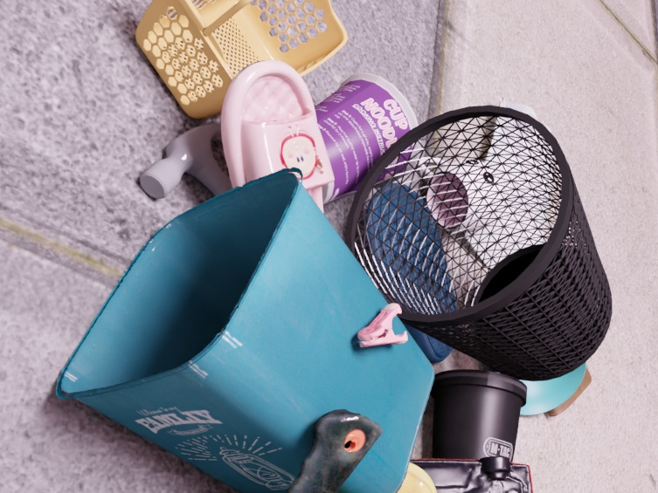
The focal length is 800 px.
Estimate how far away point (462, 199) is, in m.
0.956
